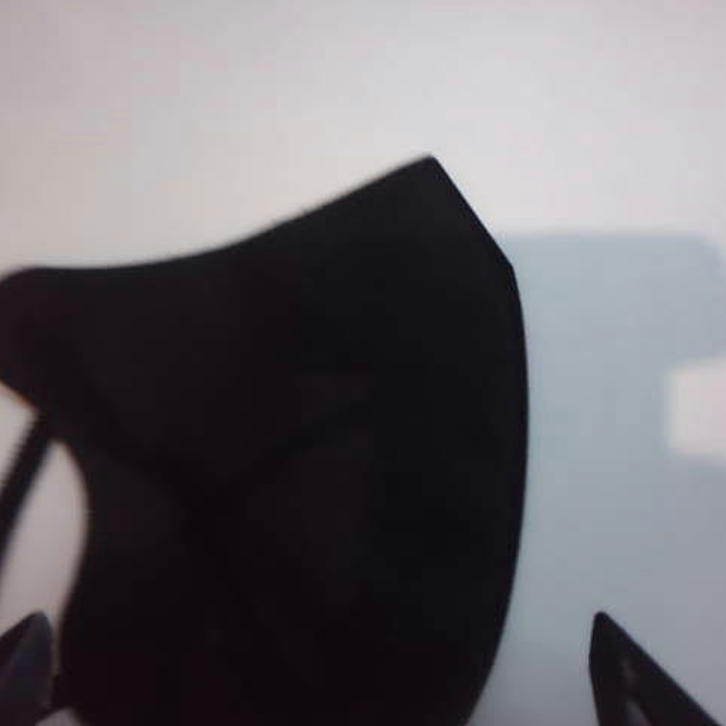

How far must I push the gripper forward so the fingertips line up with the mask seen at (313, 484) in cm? 4.0 centimetres
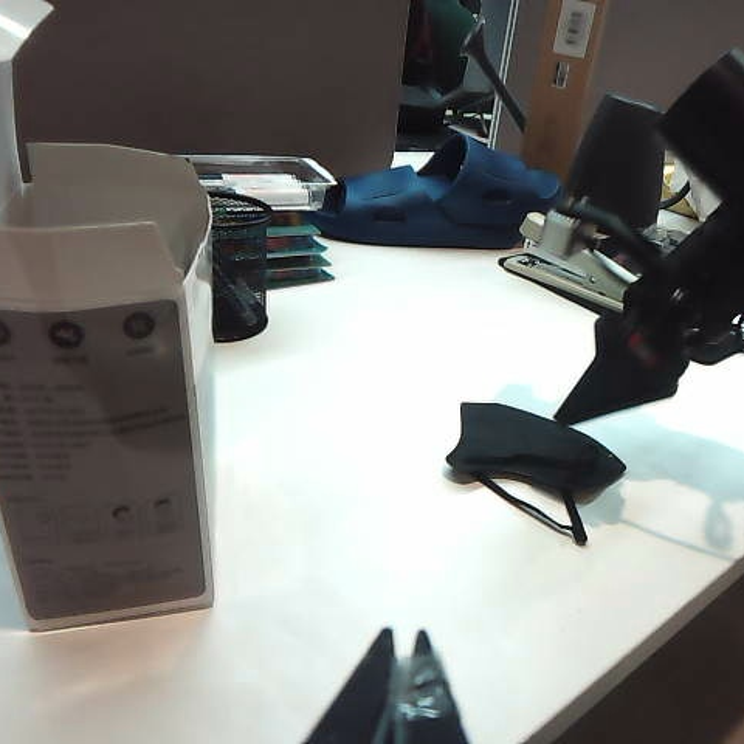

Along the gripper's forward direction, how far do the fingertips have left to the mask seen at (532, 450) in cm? 33.7 centimetres
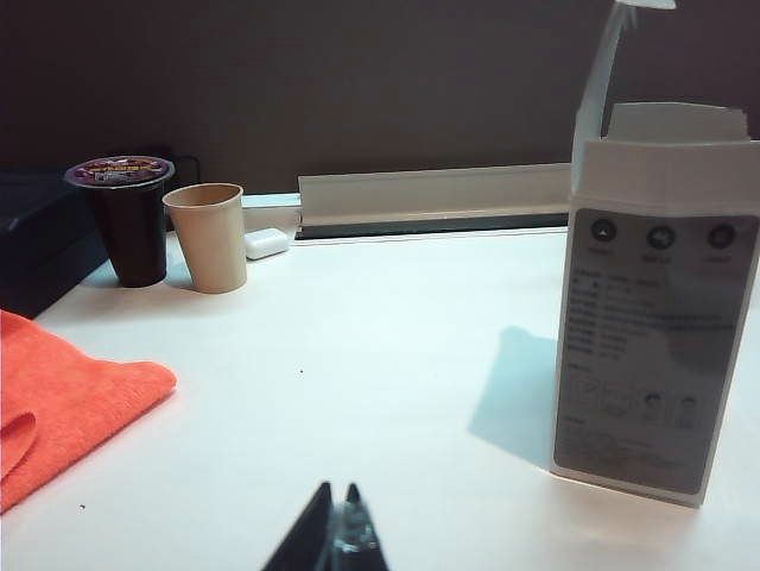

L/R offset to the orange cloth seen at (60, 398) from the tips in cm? left by 22.2 centimetres
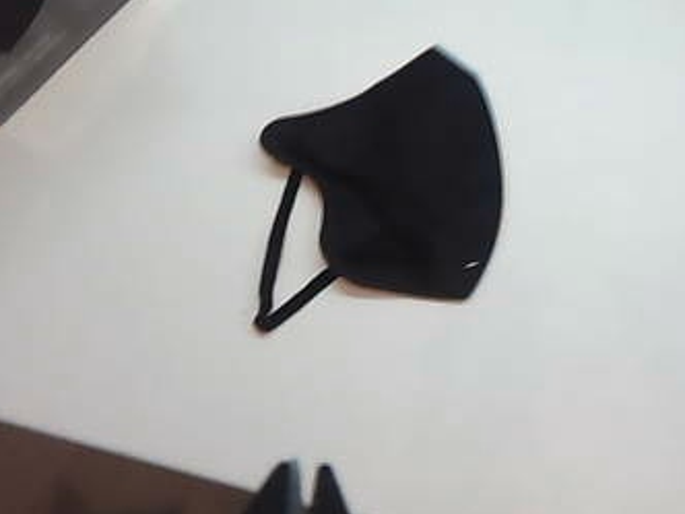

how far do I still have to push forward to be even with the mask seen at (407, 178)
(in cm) 28.7 centimetres
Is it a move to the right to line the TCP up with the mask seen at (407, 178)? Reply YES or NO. YES
